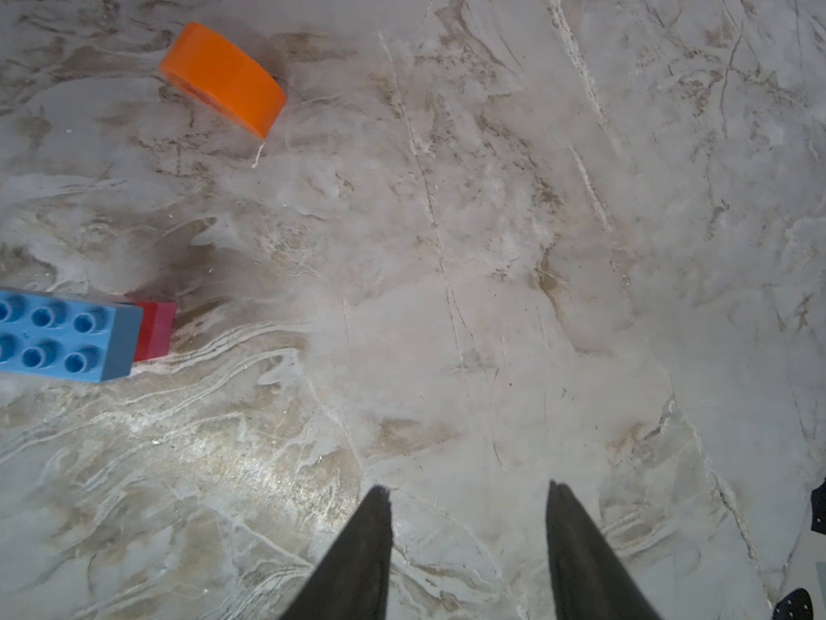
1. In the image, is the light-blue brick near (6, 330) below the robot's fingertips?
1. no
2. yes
1.
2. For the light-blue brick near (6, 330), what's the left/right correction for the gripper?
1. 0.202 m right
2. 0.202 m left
2.
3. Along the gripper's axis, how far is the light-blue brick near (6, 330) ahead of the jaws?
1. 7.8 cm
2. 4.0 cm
1.
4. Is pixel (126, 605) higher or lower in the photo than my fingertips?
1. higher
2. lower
2.
